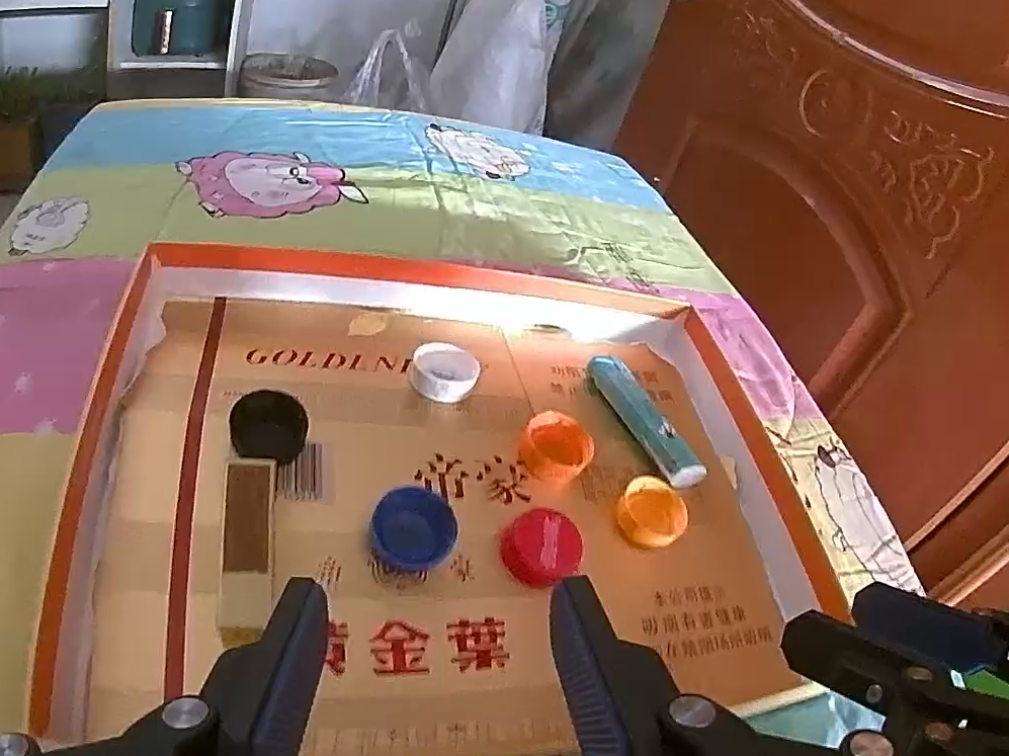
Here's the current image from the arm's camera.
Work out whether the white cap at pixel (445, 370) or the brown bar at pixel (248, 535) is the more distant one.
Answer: the white cap
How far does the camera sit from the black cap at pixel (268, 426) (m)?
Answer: around 0.225 metres
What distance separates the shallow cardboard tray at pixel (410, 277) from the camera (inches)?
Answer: around 12.0 inches
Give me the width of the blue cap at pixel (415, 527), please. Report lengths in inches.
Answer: around 1.3 inches
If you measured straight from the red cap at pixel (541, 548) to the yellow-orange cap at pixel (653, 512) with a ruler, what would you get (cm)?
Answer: around 5.8 centimetres
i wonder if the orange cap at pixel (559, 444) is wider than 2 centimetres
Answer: yes
